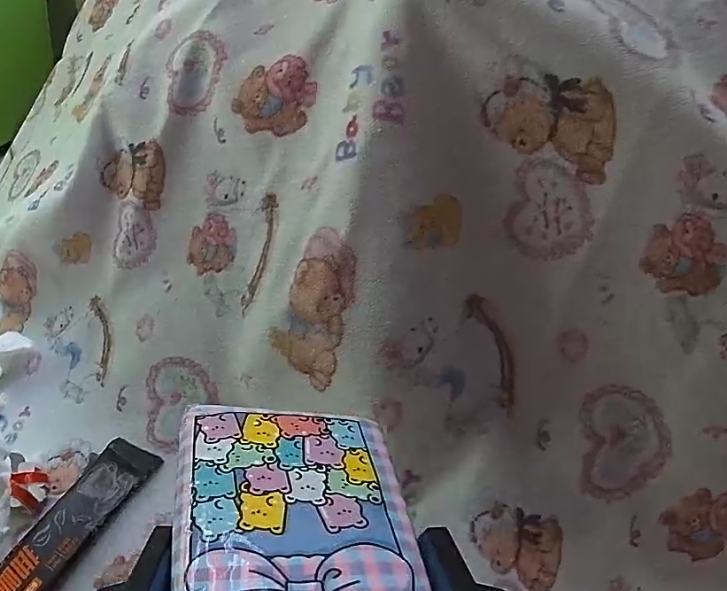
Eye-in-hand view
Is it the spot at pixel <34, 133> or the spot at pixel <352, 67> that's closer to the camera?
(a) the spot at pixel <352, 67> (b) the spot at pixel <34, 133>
a
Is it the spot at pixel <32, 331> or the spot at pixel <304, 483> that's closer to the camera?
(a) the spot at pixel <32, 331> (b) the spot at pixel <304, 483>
b
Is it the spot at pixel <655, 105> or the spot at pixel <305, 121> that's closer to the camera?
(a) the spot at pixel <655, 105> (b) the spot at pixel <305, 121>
a
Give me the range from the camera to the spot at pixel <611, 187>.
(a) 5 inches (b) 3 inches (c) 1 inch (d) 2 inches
a
